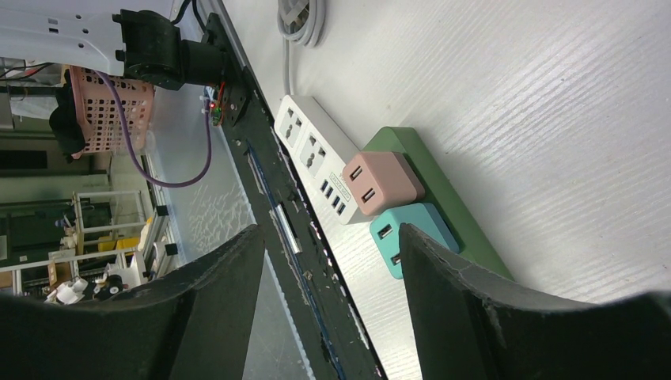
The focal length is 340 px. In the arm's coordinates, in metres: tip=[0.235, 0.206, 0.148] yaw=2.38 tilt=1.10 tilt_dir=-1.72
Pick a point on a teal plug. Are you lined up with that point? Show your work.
Teal plug: pixel (418, 214)
Going straight down, the gripper lands at: (479, 205)
Error right in the picture ≈ -0.014 m
Error up in the picture ≈ -0.002 m
Picture right, in the arm's axes = (cos(yaw), sin(yaw)) = (cos(2.38), sin(2.38)) = (-0.724, 0.690)
Picture up, in the arm's axes = (-sin(yaw), cos(yaw)) = (-0.690, -0.724)
Move = error right * picture right + error up * picture up = -0.014 * (-0.724, 0.690) + (-0.002) * (-0.690, -0.724) = (0.012, -0.008) m
Target = tip + move = (0.235, 0.206) + (0.012, -0.008) = (0.247, 0.198) m
Length of the move = sqrt(0.012^2 + (-0.008)^2) = 0.014 m
Lined up (within 0.02 m)? 0.014 < 0.02, so yes
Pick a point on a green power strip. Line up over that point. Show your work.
Green power strip: pixel (397, 138)
Going straight down, the gripper lands at: (479, 205)
Error right in the picture ≈ -0.051 m
Error up in the picture ≈ 0.048 m
Picture right, in the arm's axes = (cos(yaw), sin(yaw)) = (cos(2.38), sin(2.38)) = (-0.724, 0.690)
Picture up, in the arm's axes = (-sin(yaw), cos(yaw)) = (-0.690, -0.724)
Move = error right * picture right + error up * picture up = -0.051 * (-0.724, 0.690) + 0.048 * (-0.690, -0.724) = (0.004, -0.070) m
Target = tip + move = (0.235, 0.206) + (0.004, -0.070) = (0.239, 0.136) m
Length of the move = sqrt(0.004^2 + (-0.070)^2) = 0.070 m
Lined up already (within 0.02 m)? 0.070 >= 0.02, so no
